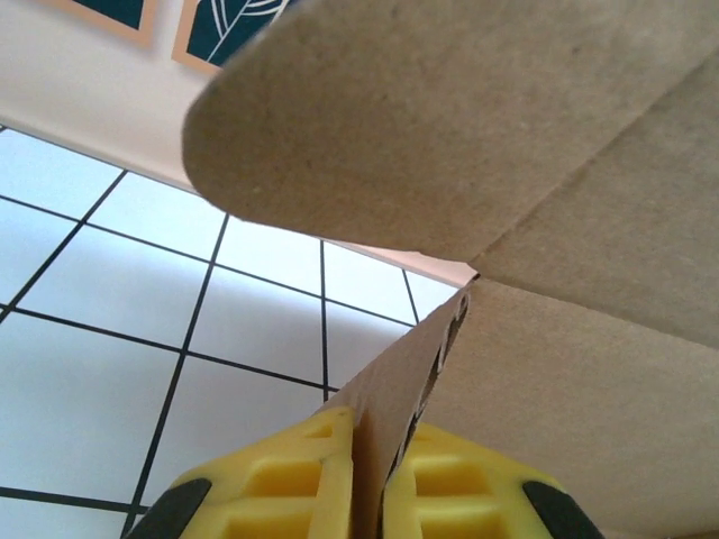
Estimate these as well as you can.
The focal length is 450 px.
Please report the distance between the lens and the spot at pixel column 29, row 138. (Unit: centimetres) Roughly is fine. 39 cm
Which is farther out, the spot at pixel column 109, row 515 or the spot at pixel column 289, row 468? the spot at pixel column 109, row 515
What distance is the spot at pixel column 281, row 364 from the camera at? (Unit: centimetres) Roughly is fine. 31 cm
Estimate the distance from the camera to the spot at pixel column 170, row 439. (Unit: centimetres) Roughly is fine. 24 cm
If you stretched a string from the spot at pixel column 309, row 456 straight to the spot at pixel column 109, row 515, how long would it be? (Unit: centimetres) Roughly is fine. 18 cm
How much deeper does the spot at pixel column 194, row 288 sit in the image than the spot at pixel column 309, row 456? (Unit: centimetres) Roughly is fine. 26 cm
